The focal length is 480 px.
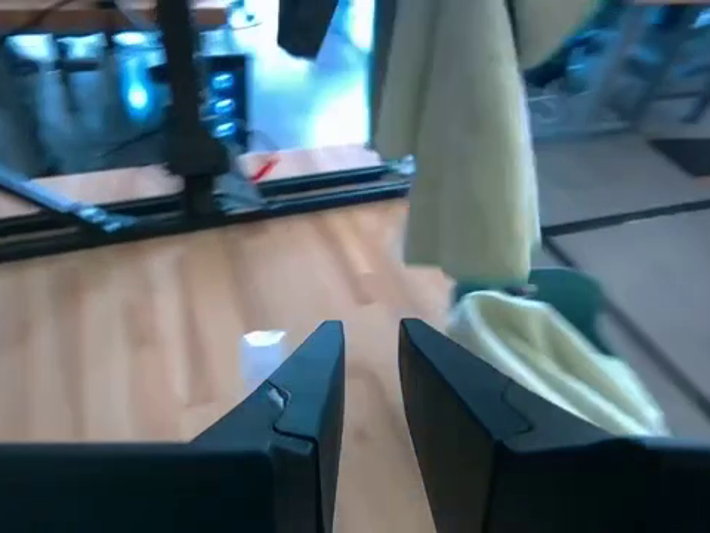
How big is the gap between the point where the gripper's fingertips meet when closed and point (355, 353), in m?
0.474

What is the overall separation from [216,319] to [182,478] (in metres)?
0.580

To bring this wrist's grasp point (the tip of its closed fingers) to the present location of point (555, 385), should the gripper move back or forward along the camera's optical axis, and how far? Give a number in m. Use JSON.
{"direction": "forward", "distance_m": 0.266}

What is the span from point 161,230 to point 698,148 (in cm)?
343.0

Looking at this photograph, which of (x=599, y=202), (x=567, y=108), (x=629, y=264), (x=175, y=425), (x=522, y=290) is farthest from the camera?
(x=567, y=108)

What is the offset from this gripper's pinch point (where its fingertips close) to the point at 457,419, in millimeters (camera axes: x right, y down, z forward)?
(9, 6, -35)

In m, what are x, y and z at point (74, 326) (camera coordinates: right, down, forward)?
(-0.332, 0.071, 0.557)

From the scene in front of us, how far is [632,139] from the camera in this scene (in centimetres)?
303.5

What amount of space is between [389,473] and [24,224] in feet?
1.916

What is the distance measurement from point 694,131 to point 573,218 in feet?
5.159

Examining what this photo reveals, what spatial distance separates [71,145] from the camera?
2.324 metres

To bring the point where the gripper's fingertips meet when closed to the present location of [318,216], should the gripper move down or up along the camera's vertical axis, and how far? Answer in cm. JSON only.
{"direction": "up", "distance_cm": 9.6}

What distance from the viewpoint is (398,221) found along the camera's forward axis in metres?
0.775

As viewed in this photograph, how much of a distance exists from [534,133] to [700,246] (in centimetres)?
108.9

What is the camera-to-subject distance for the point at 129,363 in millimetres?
529

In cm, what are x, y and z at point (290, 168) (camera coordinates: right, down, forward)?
(-11.2, -17.1, 83.4)

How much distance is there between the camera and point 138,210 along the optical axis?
2.304ft

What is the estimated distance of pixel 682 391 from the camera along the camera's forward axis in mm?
1673

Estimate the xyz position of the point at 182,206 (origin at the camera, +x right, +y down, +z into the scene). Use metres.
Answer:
(-0.248, -0.086, 0.685)

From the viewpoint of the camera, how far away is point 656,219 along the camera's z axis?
7.964 ft

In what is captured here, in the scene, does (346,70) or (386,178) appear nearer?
(386,178)

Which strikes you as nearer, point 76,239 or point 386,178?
point 76,239

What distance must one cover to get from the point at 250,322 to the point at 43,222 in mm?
339

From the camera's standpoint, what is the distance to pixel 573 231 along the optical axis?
228.7 centimetres

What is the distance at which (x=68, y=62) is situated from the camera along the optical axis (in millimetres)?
2698

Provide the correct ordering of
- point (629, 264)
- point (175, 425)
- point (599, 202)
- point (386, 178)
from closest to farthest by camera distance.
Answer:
point (175, 425) → point (386, 178) → point (629, 264) → point (599, 202)

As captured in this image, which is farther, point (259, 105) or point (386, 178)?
point (259, 105)
